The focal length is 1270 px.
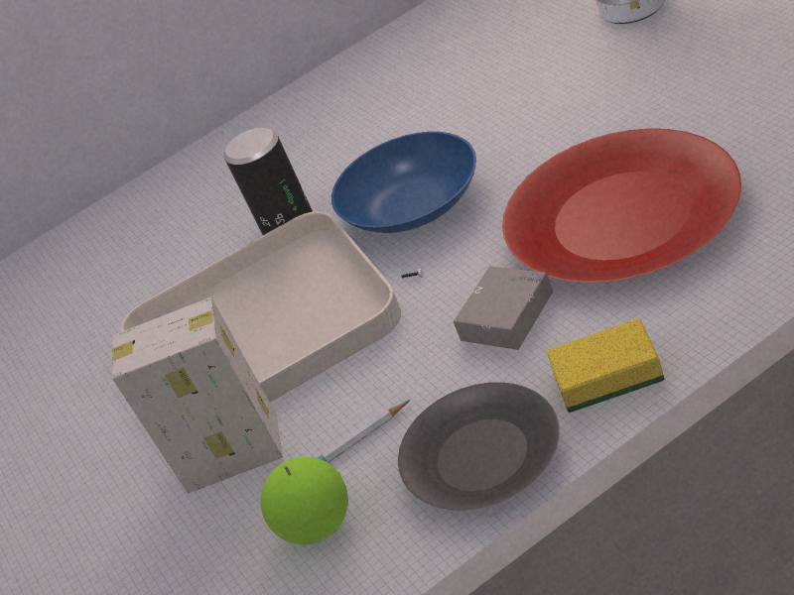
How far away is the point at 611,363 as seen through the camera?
112.5cm

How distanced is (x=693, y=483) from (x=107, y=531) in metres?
0.639

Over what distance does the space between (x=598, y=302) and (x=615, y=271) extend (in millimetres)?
36

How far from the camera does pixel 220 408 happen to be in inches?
45.73

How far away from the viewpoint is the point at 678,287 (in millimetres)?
1214

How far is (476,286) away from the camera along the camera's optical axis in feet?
4.156

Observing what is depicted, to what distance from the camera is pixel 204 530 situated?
117.5cm

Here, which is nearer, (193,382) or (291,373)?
(193,382)

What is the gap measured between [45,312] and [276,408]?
1.361ft

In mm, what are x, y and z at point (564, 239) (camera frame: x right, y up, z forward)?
(174, 60, 1316)

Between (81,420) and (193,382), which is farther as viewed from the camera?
(81,420)

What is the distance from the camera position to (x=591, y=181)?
4.507 feet

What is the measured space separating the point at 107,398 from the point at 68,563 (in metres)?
0.223

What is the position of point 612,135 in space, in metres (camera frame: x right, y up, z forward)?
(0.238, 0.179, 1.395)

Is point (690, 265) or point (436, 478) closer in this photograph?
point (436, 478)

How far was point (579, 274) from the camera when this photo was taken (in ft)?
4.093

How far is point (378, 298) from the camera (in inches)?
52.87
